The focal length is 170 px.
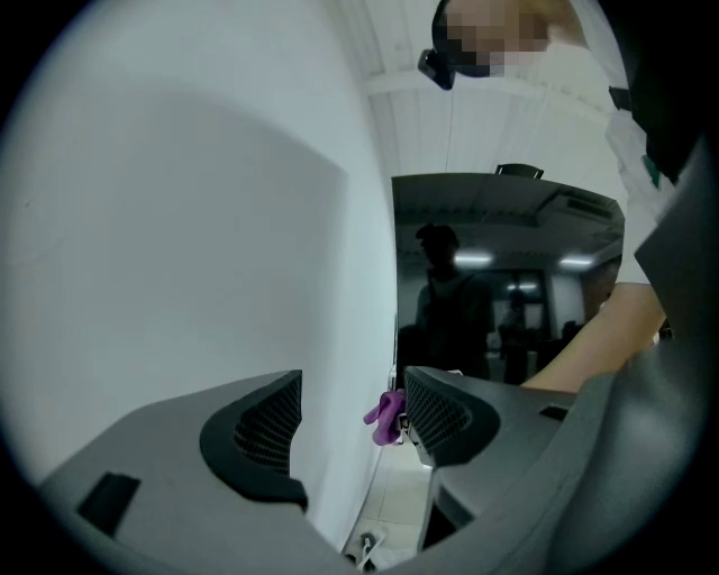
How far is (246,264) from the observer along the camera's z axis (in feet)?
0.541

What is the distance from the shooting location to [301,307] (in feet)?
0.840

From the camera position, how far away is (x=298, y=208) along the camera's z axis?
24.9cm

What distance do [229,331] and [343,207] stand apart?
390 mm

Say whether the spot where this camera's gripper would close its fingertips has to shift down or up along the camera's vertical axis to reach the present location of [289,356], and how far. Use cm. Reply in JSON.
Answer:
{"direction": "down", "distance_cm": 5.1}

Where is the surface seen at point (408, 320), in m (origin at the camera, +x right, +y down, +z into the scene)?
(0.122, 0.094, 0.418)

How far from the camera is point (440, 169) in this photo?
163.3 centimetres

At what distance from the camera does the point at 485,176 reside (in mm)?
468

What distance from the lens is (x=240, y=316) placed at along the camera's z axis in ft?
0.511

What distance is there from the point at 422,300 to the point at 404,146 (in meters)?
1.781

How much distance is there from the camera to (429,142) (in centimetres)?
134.3

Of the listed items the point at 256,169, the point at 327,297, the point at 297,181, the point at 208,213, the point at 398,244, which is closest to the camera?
the point at 208,213

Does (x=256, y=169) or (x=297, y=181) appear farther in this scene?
(x=297, y=181)

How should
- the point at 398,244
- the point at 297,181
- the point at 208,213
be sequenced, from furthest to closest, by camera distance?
the point at 398,244 → the point at 297,181 → the point at 208,213

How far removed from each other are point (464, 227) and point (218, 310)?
1.873 feet

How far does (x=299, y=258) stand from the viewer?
0.254 meters

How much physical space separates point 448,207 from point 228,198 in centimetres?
54.8

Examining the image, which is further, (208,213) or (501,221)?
(501,221)

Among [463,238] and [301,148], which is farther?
[463,238]

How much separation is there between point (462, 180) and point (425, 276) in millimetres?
388

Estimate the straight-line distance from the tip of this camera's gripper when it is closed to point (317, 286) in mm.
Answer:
214

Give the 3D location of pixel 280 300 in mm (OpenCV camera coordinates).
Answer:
(-106, 22, 213)

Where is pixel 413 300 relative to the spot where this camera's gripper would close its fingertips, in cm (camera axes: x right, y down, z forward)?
(13.1, -1.0, 31.7)

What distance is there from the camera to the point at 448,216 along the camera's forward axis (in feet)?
1.514

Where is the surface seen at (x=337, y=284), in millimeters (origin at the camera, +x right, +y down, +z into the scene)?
(-51, 2, 382)

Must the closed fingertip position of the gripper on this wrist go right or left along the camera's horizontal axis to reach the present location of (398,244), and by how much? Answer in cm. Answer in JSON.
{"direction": "right", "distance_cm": 10.0}

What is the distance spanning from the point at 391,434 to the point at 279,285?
357 mm
